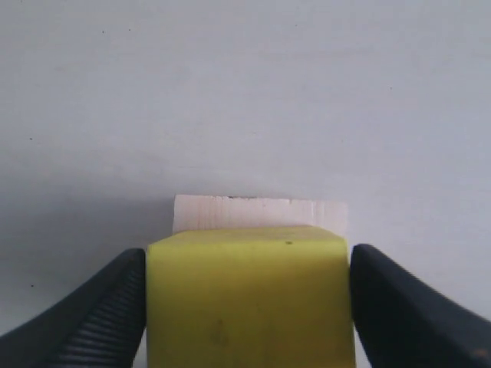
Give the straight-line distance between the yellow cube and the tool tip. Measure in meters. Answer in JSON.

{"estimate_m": 0.018}

